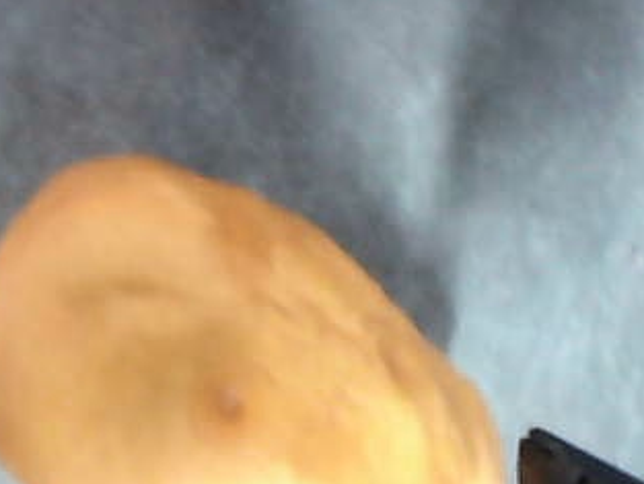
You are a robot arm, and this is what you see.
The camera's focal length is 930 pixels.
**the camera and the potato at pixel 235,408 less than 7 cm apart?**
no

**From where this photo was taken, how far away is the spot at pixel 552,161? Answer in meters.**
approx. 0.190 m

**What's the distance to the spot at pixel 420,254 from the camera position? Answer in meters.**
approx. 0.185 m

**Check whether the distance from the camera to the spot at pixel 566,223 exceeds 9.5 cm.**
yes

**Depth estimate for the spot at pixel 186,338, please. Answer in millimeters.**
approx. 119 mm

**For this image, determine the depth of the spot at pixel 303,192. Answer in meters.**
approx. 0.176 m

